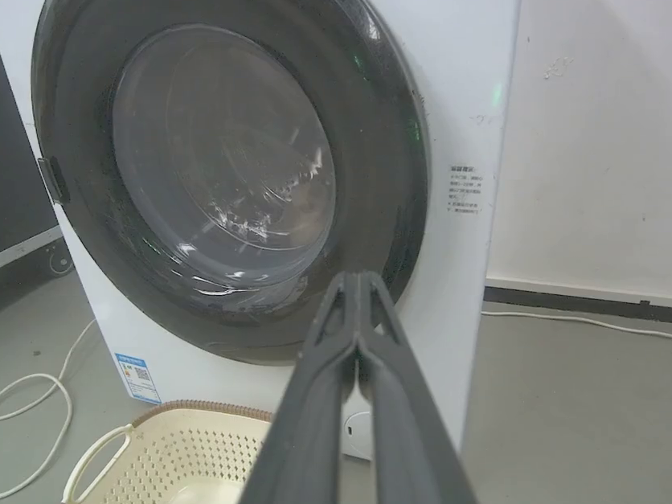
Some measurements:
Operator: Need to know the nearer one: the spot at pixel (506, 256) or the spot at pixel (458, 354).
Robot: the spot at pixel (458, 354)
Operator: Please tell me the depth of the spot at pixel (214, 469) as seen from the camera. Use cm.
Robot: 61.0 cm
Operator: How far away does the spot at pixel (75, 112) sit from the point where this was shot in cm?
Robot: 47.6 cm
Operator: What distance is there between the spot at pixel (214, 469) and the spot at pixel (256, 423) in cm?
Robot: 13.7 cm
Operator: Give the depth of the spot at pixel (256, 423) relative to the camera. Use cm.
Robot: 55.6 cm
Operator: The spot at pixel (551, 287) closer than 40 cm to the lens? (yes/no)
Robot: no
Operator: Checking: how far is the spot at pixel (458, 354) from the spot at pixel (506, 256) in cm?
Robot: 56.6 cm
